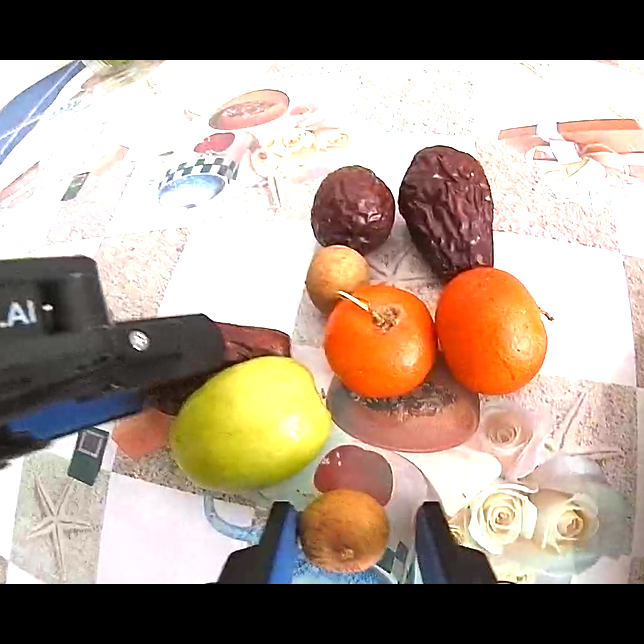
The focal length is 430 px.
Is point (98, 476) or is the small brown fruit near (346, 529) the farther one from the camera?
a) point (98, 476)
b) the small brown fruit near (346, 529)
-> a)
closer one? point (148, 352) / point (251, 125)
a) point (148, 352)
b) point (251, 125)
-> a)
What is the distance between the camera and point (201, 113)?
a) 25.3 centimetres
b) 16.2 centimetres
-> a)
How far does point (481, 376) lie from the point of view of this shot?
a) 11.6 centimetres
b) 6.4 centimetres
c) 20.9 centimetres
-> a)
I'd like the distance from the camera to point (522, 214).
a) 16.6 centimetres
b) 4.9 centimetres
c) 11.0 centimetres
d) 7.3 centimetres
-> a)
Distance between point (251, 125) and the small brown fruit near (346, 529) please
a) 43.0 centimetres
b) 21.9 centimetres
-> b)
